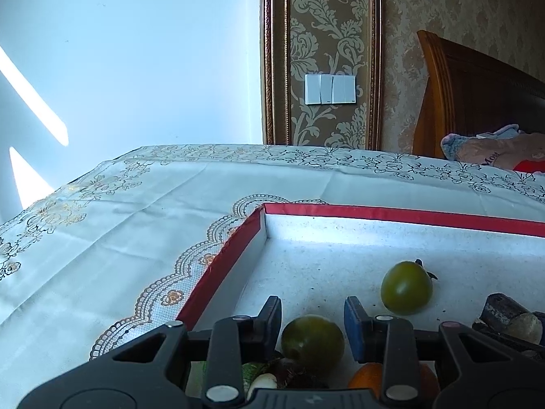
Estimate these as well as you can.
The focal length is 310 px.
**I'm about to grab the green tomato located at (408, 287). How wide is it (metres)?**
0.035 m

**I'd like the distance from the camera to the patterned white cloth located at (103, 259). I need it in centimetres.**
24.3 cm

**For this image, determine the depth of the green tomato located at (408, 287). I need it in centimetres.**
18.2 cm

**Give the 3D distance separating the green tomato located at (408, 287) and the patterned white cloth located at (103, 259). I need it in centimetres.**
26.7 cm

